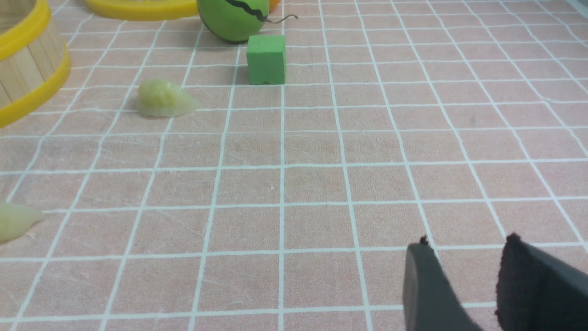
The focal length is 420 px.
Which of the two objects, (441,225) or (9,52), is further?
(9,52)

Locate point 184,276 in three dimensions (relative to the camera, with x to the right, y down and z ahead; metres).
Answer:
(-0.072, 0.064, 0.257)

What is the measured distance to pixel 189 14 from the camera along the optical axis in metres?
0.532

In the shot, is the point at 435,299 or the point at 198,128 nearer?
the point at 435,299

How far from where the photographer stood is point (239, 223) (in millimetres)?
288

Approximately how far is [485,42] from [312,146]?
10.72 inches

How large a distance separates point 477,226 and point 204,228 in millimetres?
186

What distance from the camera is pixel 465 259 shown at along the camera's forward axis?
0.265 metres

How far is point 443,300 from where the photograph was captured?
85mm

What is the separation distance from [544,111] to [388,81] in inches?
5.67

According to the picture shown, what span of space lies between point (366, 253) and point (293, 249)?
0.157ft

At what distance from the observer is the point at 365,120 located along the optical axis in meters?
0.376

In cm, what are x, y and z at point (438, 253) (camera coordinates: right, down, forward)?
(8.8, 5.2, 27.0)

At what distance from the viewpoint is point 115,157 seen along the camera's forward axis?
339mm

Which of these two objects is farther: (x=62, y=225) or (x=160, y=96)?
(x=160, y=96)

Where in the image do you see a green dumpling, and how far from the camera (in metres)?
(163, 99), 0.371 metres

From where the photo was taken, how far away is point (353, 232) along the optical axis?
0.926 ft

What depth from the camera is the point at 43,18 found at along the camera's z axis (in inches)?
15.36
